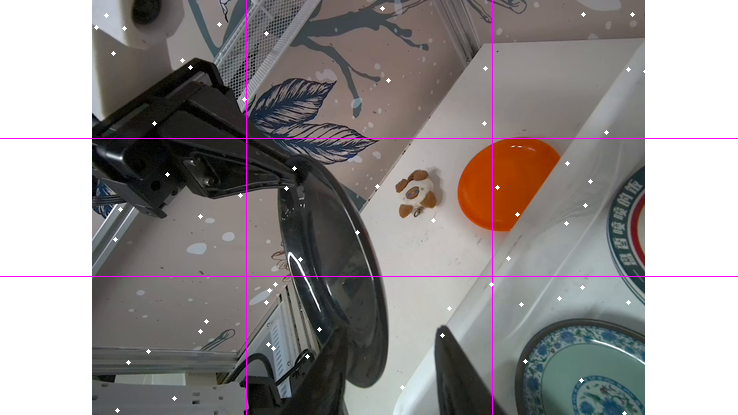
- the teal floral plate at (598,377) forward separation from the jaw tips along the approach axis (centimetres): 6.9
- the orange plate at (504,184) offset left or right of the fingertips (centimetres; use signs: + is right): 18.5
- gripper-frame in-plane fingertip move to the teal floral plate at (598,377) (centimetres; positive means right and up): (20.6, -15.9)
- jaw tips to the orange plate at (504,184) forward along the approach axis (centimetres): 27.9
